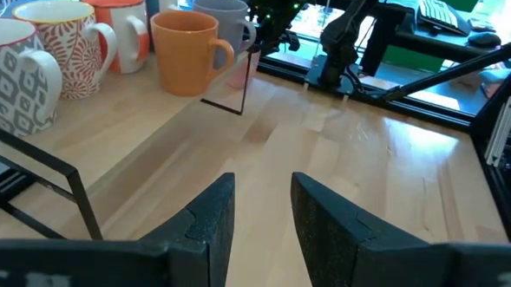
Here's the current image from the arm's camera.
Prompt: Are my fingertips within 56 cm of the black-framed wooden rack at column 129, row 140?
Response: Yep.

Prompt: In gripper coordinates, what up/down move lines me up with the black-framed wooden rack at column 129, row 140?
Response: Down by 6.1 cm.

